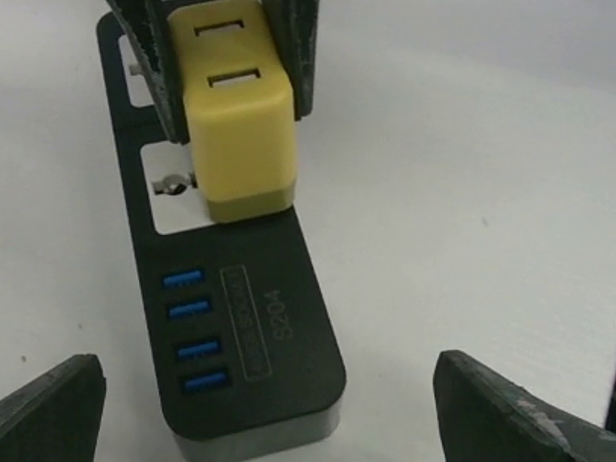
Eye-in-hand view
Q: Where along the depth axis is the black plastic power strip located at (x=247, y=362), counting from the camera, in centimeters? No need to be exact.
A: 17 centimeters
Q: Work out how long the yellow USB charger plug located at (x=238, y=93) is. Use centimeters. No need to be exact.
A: 6 centimeters
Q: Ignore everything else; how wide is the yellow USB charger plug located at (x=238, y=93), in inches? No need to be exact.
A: 1 inch
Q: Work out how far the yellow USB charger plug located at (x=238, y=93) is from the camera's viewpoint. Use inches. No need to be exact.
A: 6 inches
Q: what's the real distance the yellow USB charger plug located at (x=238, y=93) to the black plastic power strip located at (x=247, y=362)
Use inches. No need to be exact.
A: 3 inches
